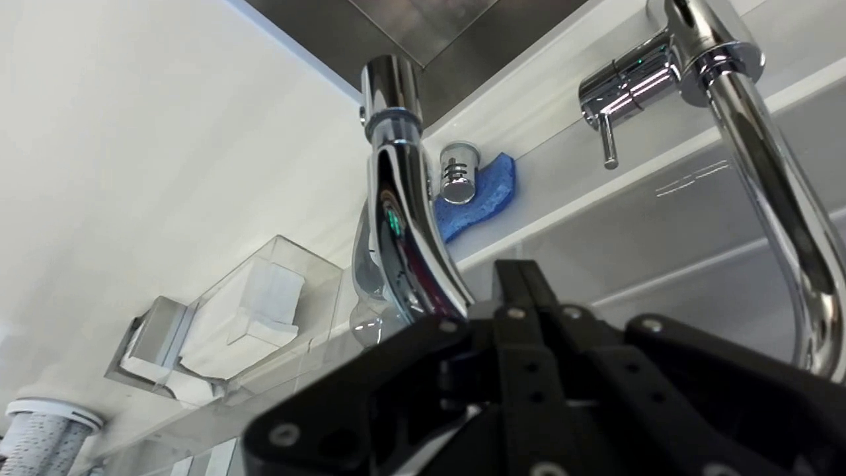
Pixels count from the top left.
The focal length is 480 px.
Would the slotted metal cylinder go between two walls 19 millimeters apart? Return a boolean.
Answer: False
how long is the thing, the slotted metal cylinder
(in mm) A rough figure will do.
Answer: 70
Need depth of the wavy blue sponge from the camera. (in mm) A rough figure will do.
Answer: 521
